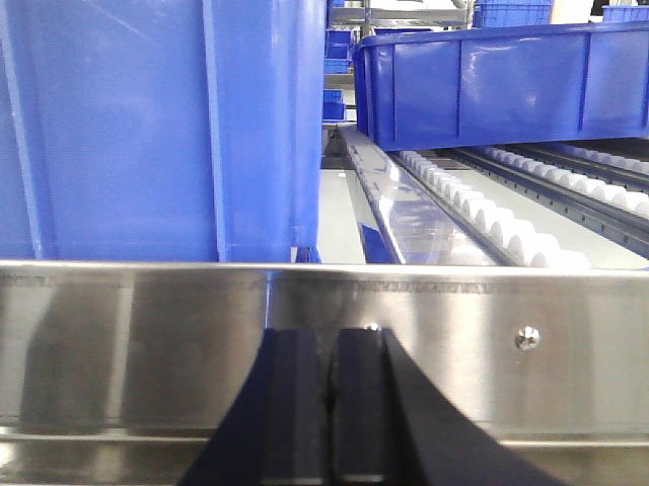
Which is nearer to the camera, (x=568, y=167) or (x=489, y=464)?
(x=489, y=464)

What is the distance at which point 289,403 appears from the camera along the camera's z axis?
8.2cm

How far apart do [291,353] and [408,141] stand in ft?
2.328

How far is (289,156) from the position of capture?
21.6 cm

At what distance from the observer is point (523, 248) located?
0.857 feet

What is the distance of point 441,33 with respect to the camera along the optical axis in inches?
29.08

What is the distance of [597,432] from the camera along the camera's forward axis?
0.208 m

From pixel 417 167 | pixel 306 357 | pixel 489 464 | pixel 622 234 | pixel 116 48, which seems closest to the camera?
pixel 489 464

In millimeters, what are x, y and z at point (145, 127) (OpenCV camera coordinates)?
(-71, -40, 202)

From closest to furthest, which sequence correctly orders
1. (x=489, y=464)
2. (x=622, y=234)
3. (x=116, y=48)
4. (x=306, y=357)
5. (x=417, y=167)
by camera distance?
(x=489, y=464) → (x=306, y=357) → (x=116, y=48) → (x=622, y=234) → (x=417, y=167)

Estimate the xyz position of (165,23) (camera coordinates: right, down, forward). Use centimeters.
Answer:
(-5.9, -7.5, 18.8)

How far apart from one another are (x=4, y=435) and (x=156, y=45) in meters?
0.169

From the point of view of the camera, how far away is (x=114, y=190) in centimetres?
21.0

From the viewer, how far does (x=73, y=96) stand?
0.644 feet

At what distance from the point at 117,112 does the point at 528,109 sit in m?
0.706

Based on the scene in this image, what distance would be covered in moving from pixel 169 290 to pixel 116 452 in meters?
0.070

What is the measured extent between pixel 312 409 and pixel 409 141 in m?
0.727

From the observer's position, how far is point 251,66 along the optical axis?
0.639 ft

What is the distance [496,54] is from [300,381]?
2.462 feet

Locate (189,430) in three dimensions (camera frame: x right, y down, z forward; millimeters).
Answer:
(-55, 83, 205)

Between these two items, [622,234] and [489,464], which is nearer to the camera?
[489,464]

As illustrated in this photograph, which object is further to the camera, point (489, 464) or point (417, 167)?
point (417, 167)

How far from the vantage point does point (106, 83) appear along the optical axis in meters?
0.195
